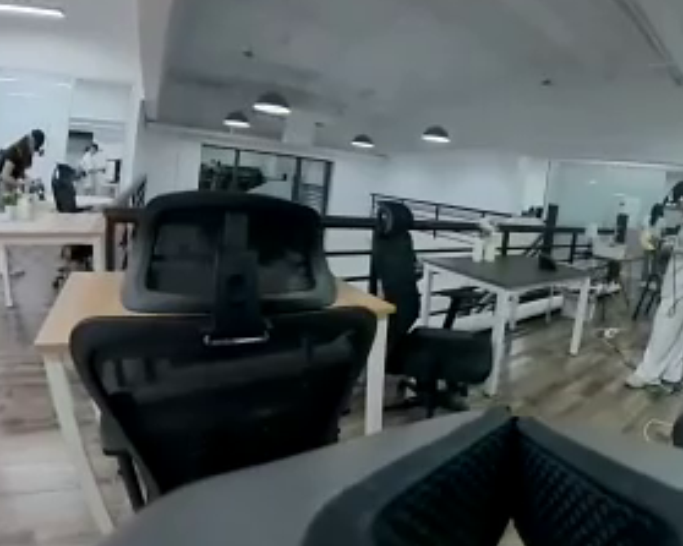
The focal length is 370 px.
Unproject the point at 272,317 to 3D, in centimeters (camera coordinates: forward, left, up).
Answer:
(63.2, 10.9, -7.0)

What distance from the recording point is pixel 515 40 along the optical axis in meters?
3.901

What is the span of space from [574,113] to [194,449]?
620.5 cm

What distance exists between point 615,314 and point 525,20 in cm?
384.6

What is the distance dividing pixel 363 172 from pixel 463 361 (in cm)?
547.9

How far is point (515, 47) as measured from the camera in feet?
13.471

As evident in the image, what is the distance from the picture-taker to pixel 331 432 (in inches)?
33.46

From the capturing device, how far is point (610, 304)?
3.973m

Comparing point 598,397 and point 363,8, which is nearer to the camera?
point 598,397

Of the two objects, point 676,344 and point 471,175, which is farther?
point 471,175

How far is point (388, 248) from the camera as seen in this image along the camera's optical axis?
6.118 feet

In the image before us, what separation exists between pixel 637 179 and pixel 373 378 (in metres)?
5.030

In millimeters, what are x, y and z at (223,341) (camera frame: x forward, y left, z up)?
(596, 178, -102)

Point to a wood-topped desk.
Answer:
(64, 304)

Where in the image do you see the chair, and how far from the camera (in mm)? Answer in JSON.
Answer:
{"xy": [216, 348], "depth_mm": 626}

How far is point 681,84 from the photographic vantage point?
319.8cm

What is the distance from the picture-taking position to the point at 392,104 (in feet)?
20.783

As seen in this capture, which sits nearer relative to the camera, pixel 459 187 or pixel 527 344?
pixel 527 344

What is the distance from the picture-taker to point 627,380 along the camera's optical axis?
2.169m
